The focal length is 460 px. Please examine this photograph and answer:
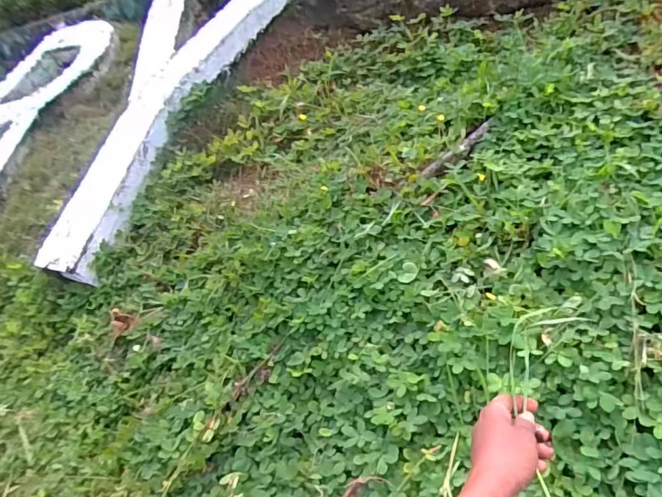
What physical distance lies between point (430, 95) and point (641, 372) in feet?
2.84

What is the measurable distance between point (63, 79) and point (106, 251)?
1.16 meters

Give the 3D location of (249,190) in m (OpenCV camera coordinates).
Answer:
(-0.222, -0.161, 1.311)

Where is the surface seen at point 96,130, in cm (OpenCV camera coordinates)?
(-89.0, -45.4, 186.5)

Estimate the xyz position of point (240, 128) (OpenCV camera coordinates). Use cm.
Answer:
(-27.6, -37.4, 146.6)

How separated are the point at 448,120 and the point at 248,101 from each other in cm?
70.3

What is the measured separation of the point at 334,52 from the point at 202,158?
56.6cm

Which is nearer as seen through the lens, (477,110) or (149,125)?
(477,110)

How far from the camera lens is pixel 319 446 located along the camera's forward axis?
811 millimetres

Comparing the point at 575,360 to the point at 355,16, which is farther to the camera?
the point at 355,16

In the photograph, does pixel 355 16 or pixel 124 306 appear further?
pixel 355 16

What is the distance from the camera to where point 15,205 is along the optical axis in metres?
1.85

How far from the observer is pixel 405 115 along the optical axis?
46.01 inches

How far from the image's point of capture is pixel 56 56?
225.4 centimetres

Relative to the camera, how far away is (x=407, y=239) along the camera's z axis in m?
0.92

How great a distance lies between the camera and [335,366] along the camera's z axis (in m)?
0.87

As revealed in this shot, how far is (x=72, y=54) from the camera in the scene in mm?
2210

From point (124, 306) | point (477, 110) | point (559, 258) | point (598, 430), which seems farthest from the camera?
point (124, 306)

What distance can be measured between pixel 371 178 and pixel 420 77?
17.78 inches

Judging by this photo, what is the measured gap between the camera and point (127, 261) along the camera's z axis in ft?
4.35

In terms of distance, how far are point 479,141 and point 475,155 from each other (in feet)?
0.14

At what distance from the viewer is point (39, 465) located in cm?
103.9

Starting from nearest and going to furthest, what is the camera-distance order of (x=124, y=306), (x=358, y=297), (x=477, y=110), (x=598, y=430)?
(x=598, y=430)
(x=358, y=297)
(x=477, y=110)
(x=124, y=306)
